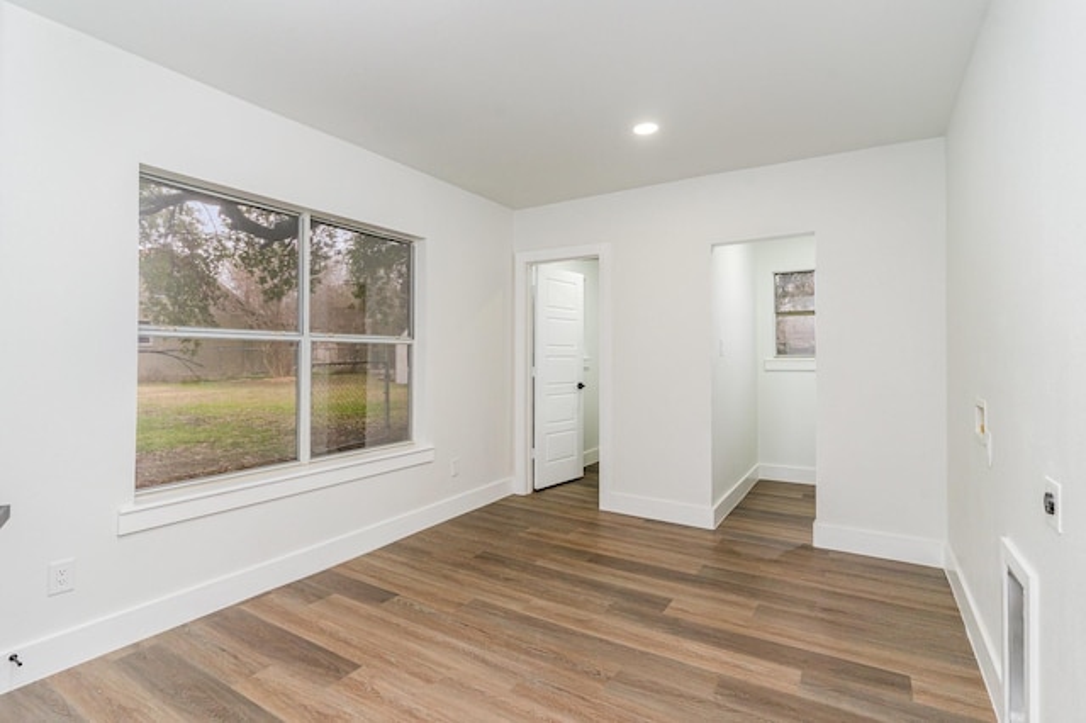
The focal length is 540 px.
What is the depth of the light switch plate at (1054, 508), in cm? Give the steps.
Endpoints: (1055, 480), (1056, 532)
Physical span ≈ 12.8 cm
Span in the image = √((1056 − 1055)² + (532 − 480)²) = 52 px
Distance from the camera = focal length × physical span / span in the image = 540 × 12.8 / 52 = 132.9 cm
